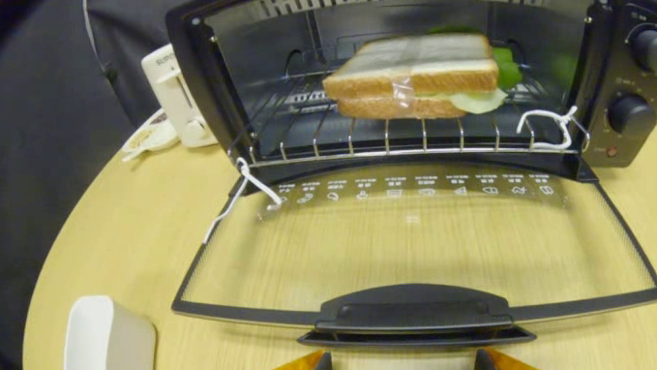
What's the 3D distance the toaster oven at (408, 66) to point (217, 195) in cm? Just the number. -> 20.1
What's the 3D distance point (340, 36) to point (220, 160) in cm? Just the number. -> 21.8
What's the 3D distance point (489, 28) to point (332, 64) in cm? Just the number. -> 19.7
